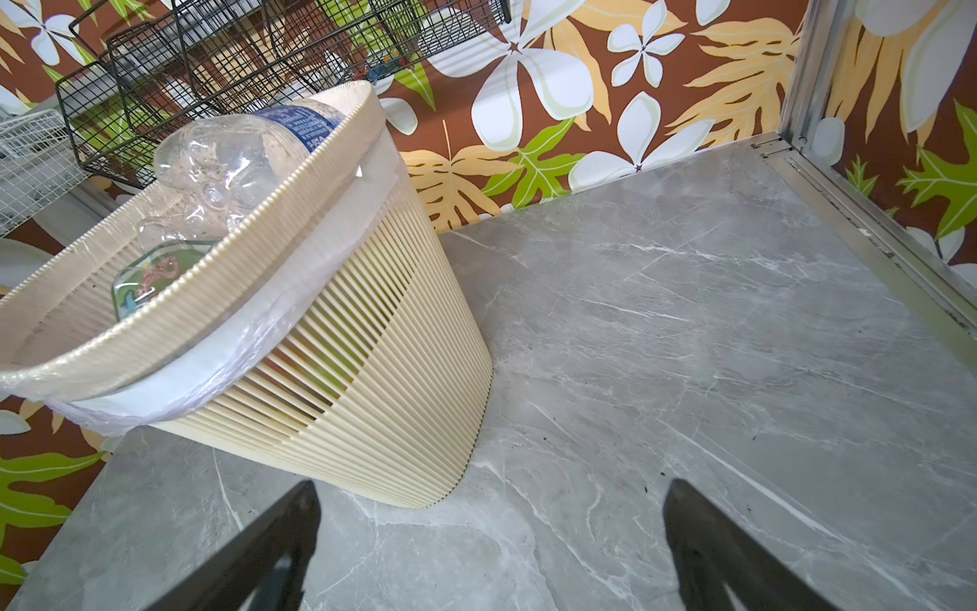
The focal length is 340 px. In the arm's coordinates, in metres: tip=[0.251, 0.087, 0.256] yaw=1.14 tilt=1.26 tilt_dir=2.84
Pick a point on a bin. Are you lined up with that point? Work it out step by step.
Bin: pixel (357, 406)
Going straight down, the gripper lands at: (603, 597)
Offset right in the image ≈ -0.112 m
Offset up in the image ≈ 0.081 m
Image right, in the arm's axes = (cos(yaw), sin(yaw)) = (cos(1.14), sin(1.14)) = (0.418, 0.909)
Image up, in the arm's axes = (-sin(yaw), cos(yaw)) = (-0.909, 0.418)
Move = offset right · image right + offset up · image up = -0.112 · (0.418, 0.909) + 0.081 · (-0.909, 0.418) = (-0.120, -0.068) m
Goal = tip + move = (0.251, 0.087) + (-0.120, -0.068) = (0.131, 0.019) m
Distance to move = √((-0.120)² + (-0.068)²) = 0.138 m
Lined up (within 0.02 m)? 0.138 ≥ 0.02, so no
